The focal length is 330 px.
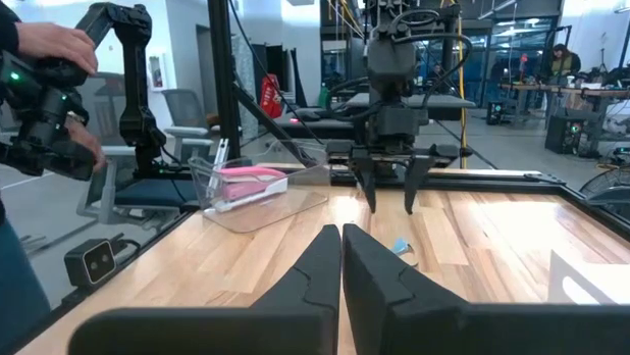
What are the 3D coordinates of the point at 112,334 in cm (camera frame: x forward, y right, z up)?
(3.4, -2.1, -1.6)

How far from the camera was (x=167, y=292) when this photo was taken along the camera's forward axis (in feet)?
1.31

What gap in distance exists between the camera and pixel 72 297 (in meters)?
0.38

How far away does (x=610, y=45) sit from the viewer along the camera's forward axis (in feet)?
14.54

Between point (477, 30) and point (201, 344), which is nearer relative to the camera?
point (201, 344)

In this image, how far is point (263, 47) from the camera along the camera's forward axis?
499.5 cm

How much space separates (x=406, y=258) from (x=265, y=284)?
0.20 meters

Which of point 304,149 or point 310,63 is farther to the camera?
point 310,63

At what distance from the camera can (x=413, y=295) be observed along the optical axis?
0.202 feet

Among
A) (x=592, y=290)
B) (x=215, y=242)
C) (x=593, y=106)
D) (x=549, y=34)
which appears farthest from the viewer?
(x=549, y=34)

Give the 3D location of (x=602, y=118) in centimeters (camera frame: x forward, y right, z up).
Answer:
(410.6, 355.2, 72.3)

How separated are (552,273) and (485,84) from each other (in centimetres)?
543.0

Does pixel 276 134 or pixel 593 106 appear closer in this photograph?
pixel 276 134

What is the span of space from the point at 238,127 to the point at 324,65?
4420 mm

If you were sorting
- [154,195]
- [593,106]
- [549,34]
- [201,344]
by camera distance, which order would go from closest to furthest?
[201,344] < [154,195] < [593,106] < [549,34]

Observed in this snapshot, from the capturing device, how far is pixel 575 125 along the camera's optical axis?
166.82 inches

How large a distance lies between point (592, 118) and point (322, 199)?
4.92 meters

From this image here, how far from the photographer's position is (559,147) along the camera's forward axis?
432.8 cm

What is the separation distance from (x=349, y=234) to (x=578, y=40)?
235.62 inches

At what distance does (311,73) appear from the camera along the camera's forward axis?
4.99m

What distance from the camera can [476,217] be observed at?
0.59 metres

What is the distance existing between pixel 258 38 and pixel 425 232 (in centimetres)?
510.0

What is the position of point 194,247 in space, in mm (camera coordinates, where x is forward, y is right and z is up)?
(503, -186, -107)
